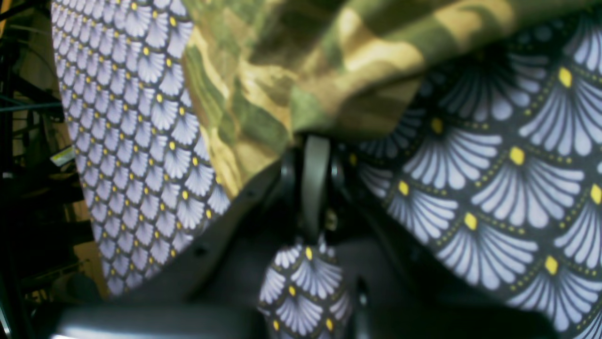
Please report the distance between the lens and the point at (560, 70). Roughly 89 millimetres.
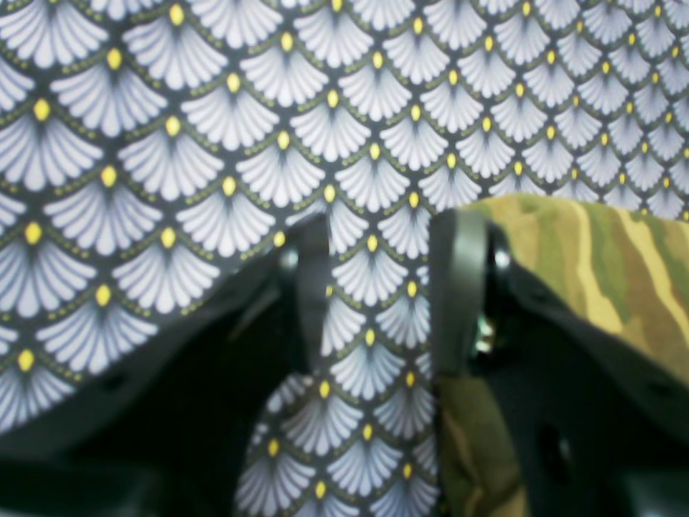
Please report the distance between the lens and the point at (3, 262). Roughly 134 millimetres.
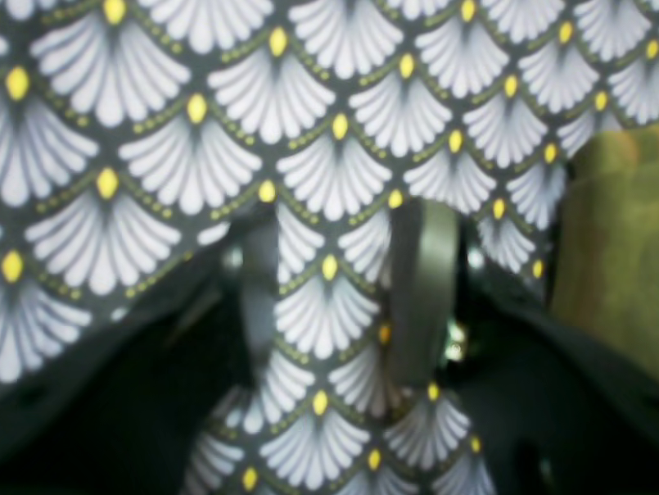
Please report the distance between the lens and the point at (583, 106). Roughly 154 millimetres.
